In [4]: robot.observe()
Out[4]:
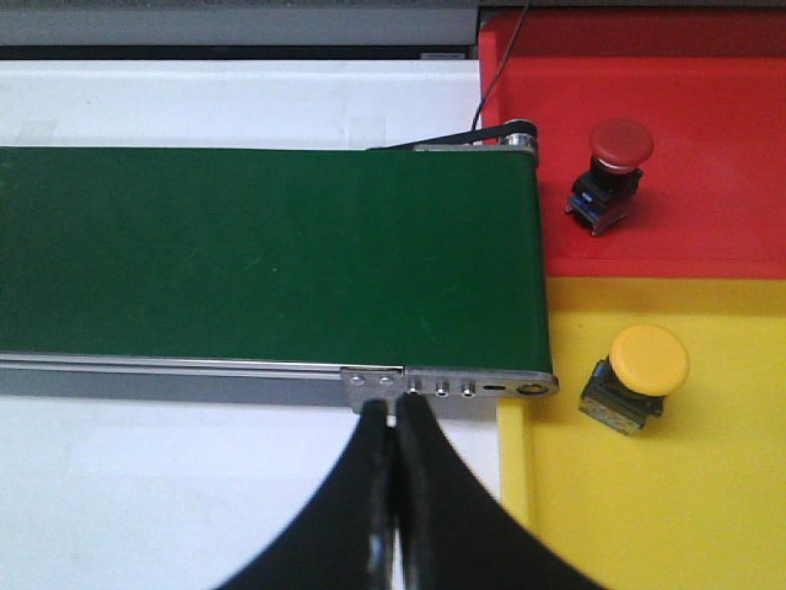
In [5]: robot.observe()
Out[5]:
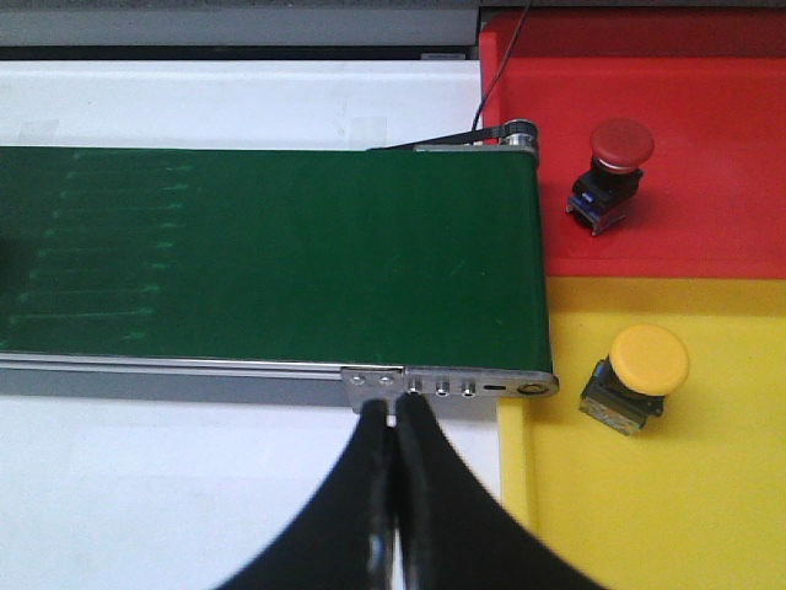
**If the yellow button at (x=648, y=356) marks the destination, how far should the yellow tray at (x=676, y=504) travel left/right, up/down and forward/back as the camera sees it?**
31 mm to the left, 86 mm up, 36 mm back

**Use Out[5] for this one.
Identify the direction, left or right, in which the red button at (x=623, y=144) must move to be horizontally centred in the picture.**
left

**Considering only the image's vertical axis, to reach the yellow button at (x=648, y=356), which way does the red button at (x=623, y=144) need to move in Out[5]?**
down

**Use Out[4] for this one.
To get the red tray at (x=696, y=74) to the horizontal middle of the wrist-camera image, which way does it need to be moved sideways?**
left

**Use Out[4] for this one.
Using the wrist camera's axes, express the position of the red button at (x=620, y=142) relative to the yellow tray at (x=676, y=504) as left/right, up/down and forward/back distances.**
18 mm to the left, 209 mm up, 33 mm forward

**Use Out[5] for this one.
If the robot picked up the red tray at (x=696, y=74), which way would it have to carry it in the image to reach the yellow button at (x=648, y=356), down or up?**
down

